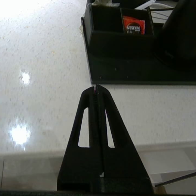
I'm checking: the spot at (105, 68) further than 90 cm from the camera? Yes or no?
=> No.
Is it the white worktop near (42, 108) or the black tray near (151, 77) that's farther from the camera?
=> The black tray is further.
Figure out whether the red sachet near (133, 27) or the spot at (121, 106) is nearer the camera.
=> The nearer one is the spot at (121, 106).
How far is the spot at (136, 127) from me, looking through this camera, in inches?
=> Roughly 14.2 in from the viewpoint.
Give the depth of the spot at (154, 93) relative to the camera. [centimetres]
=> Around 42.1 cm.
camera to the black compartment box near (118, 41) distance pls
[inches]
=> Maybe 16.8 in.
